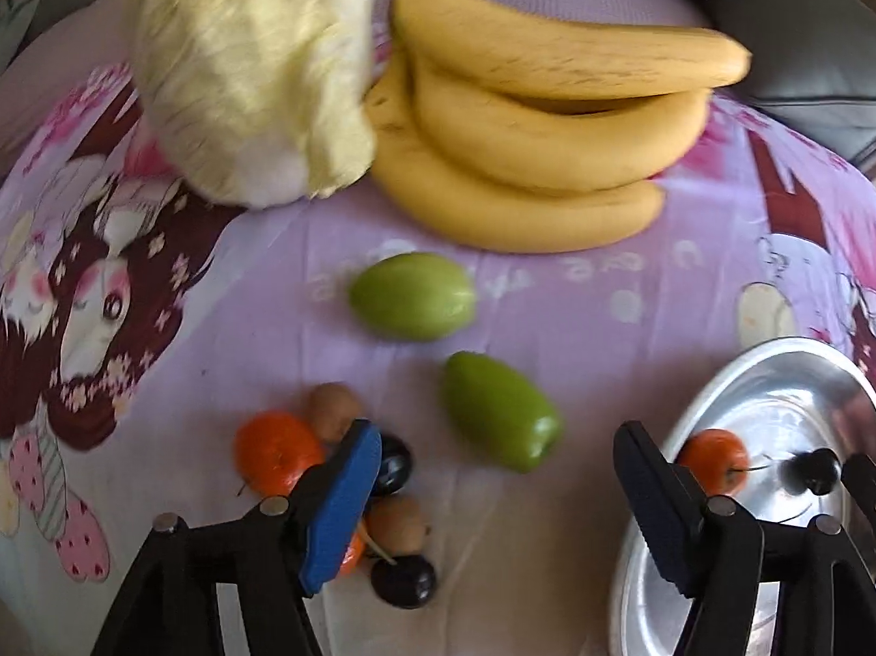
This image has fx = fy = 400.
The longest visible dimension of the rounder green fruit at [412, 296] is 0.054 m.
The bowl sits 0.188 m from the camera.
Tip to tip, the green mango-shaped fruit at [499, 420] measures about 0.054 m.
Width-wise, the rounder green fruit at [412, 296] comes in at 0.037 m.
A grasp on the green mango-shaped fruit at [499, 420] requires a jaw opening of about 0.034 m.
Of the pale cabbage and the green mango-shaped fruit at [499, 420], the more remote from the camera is the green mango-shaped fruit.
